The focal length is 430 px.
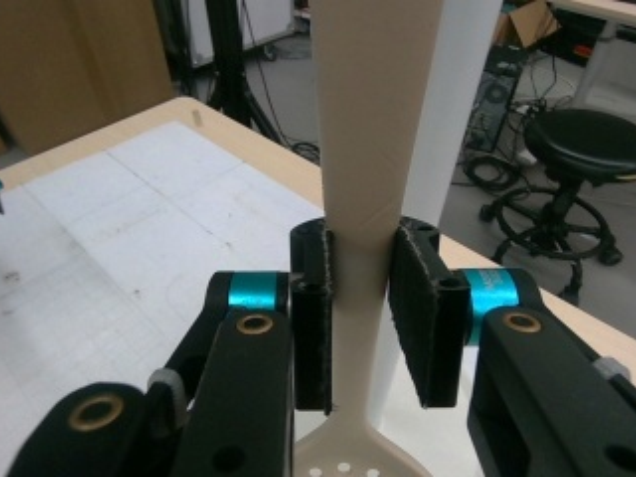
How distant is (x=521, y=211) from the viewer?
1.462m

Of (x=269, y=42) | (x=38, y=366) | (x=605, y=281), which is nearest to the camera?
(x=38, y=366)

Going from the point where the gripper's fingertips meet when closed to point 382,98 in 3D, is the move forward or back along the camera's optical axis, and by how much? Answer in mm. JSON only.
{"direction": "back", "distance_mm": 39}

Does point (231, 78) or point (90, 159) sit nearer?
point (90, 159)

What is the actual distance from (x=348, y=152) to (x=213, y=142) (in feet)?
2.254

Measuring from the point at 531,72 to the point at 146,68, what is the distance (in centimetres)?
199.2

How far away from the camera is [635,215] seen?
5.085ft

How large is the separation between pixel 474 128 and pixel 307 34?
149.1 centimetres

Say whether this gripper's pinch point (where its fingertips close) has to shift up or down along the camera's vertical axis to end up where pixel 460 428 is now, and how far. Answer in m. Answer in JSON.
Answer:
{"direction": "down", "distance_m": 0.153}

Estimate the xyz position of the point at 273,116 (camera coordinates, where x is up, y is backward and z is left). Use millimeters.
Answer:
(572, -2018, 208)

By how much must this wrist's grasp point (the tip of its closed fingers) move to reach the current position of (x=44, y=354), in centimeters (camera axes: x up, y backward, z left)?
(-11.0, -31.5, 28.1)

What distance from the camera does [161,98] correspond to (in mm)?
2056

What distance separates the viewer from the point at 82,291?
0.483 m

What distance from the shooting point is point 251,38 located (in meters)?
2.297

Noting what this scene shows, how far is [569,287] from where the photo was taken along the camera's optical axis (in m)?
1.276

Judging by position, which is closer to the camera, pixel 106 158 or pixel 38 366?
pixel 38 366

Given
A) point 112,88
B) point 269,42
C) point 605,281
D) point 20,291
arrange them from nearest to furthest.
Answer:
point 20,291, point 605,281, point 112,88, point 269,42

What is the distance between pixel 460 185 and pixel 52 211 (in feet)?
4.765

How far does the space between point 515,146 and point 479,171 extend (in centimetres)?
23.6

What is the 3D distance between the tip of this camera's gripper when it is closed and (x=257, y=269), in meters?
0.411

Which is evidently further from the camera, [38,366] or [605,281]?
[605,281]

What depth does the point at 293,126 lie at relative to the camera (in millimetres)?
1979

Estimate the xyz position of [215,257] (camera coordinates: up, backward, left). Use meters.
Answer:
(-0.023, -0.520, 0.123)

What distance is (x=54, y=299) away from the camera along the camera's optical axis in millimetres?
476

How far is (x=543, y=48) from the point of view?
2.522m

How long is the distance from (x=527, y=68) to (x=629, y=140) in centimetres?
154.6

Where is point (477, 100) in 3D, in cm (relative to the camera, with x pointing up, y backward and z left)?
(53.6, -167.1, -62.1)
